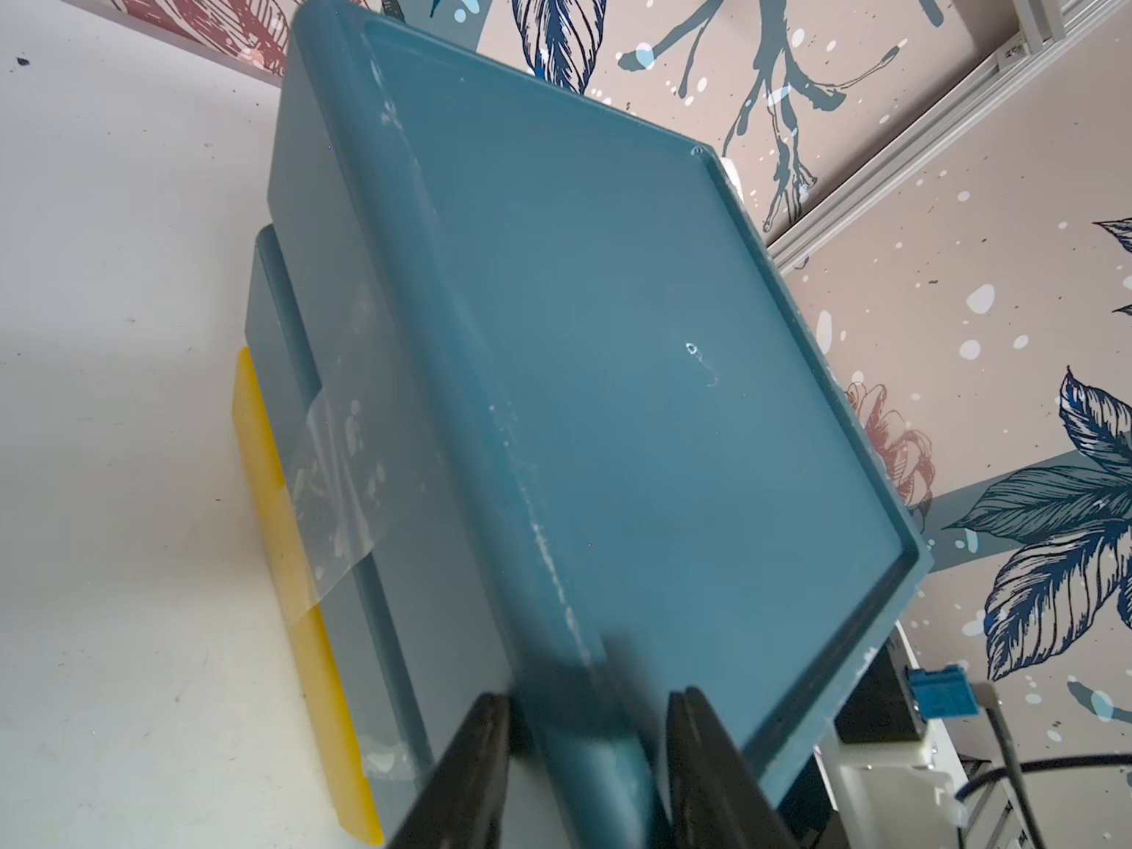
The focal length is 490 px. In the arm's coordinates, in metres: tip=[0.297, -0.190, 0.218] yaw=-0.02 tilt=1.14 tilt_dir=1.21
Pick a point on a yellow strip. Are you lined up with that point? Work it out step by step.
Yellow strip: at (351, 795)
Going straight down, the gripper lands at: (591, 709)
Gap right in the image ≈ 0.005 m, after correcting for the viewing angle (in raw pixels, the point is left of the landing spot)
Gap up in the image ≈ -0.021 m
Image right, in the arm's axes = (cos(yaw), sin(yaw)) = (cos(-0.02), sin(-0.02)) = (1.000, -0.020)
Image up, in the arm's axes = (-sin(yaw), cos(yaw)) = (0.020, 1.000)
Move = gap right * image right + gap up * image up = 0.005 * (1.000, -0.020) + (-0.021) * (0.020, 1.000) = (0.005, -0.021) m
Goal = tip + move = (0.297, -0.190) + (0.005, -0.021) = (0.302, -0.211) m
Length of the move = sqrt(0.005^2 + (-0.021)^2) = 0.022 m
Lined up (within 0.02 m)? 0.022 >= 0.02, so no
